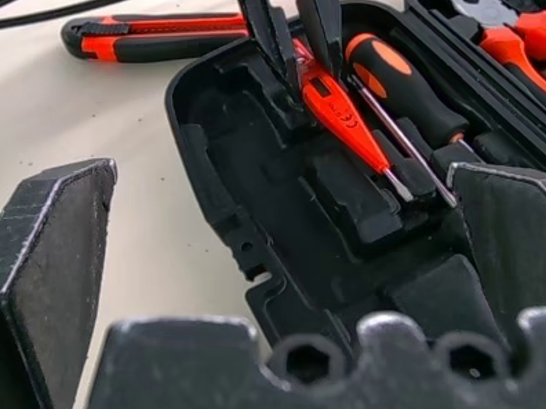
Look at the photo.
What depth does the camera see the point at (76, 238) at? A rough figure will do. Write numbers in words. Eight centimetres.
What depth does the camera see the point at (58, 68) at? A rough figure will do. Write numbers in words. Thirty-five centimetres.
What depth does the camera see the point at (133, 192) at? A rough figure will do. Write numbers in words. Twenty-eight centimetres.
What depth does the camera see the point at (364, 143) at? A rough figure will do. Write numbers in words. Twenty-five centimetres.
